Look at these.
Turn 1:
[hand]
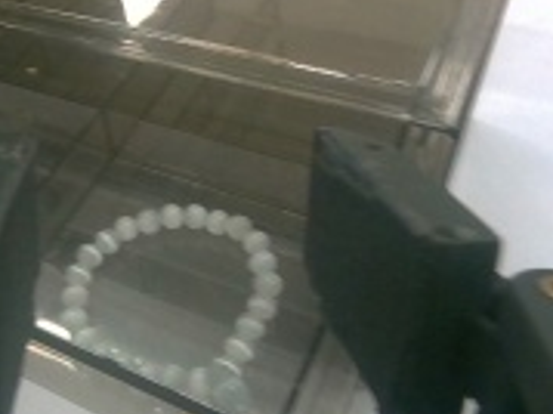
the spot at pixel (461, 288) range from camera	8.5 centimetres
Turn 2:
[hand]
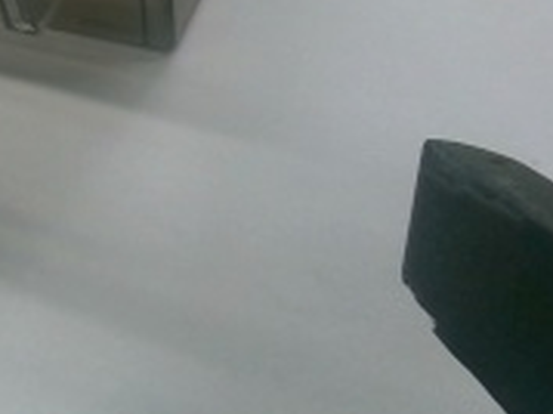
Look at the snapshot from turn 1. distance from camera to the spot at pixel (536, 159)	28.7 centimetres
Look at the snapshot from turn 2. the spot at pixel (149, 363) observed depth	16.9 centimetres
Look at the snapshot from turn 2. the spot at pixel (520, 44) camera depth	24.1 centimetres
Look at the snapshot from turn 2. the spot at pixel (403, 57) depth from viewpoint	23.4 centimetres
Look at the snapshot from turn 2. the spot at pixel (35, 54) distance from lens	22.1 centimetres
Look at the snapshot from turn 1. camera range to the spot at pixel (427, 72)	15.5 centimetres
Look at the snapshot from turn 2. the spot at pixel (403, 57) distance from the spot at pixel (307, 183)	6.2 centimetres
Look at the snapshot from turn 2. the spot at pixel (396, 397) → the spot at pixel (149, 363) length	6.0 centimetres
